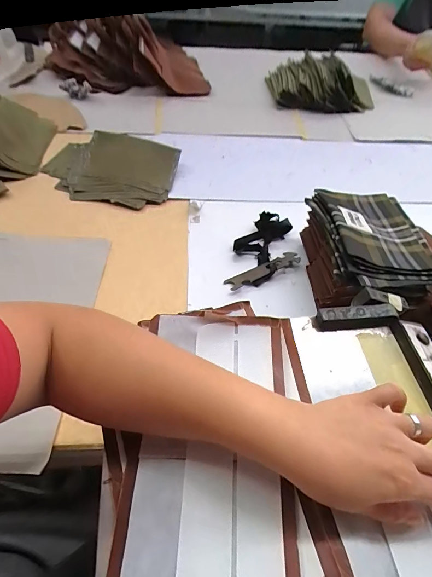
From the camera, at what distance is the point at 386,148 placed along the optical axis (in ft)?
2.464

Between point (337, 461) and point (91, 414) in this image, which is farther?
point (91, 414)

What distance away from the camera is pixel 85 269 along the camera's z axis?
0.573 metres

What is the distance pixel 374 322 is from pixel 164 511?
0.839 feet

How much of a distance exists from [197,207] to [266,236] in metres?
0.148

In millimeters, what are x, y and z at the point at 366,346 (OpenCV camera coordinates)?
(150, 58, 327)

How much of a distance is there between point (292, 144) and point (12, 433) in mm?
749

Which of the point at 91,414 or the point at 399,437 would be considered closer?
the point at 399,437

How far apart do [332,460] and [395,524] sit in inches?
3.13

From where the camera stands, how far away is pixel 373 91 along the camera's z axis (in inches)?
34.62

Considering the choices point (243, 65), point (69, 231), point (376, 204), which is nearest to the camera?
point (376, 204)

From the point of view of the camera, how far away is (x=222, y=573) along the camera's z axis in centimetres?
21.1

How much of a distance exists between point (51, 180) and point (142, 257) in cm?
31.3

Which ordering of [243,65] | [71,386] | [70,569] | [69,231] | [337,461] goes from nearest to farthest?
[337,461] → [71,386] → [70,569] → [69,231] → [243,65]

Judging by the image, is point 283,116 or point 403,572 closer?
point 403,572

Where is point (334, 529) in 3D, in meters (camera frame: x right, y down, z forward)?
(0.082, 0.165, 0.225)

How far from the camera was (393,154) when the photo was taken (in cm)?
74.4

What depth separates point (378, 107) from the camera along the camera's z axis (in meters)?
0.873

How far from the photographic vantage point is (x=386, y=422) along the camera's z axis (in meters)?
0.233

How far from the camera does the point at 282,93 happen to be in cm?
81.3

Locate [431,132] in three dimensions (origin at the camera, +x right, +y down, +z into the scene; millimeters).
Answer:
(572, -414, 869)

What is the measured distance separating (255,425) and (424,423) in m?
0.125

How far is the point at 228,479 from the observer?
9.53 inches
